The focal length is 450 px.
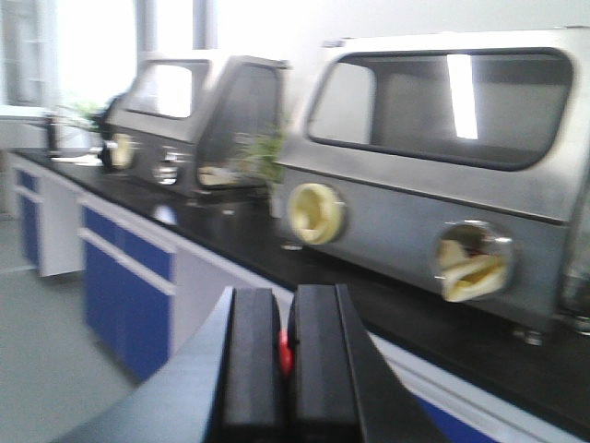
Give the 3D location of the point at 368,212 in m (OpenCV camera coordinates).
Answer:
(0.184, 0.026, 1.012)

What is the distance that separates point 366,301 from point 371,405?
0.899 m

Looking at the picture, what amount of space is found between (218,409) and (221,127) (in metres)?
1.601

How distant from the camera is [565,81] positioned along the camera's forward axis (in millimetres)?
799

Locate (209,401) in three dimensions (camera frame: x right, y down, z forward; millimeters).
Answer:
(-13, 34, 77)

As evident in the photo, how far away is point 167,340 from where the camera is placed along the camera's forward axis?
151.7cm

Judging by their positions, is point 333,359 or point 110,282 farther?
point 110,282

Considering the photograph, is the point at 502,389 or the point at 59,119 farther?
the point at 59,119

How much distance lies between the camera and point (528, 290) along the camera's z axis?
802 mm

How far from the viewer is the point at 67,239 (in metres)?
2.551

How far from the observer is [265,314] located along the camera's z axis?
0.362ft

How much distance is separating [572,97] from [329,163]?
0.490m

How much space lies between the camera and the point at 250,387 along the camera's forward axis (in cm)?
8.8

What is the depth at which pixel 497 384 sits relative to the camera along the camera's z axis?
2.284 feet

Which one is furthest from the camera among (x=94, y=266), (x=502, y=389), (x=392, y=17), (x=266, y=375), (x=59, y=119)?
(x=59, y=119)

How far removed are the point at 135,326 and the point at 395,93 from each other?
122.5 centimetres

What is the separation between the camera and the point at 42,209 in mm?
2431

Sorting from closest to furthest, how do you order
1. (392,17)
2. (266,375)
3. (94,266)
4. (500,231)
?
(266,375) < (500,231) < (392,17) < (94,266)

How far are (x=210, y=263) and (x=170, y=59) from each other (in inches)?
38.28

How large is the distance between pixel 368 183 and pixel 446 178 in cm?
17.3

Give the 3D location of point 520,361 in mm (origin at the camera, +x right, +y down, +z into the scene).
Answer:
(388, 265, 759)

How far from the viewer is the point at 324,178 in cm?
108.5

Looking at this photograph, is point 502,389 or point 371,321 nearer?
point 502,389
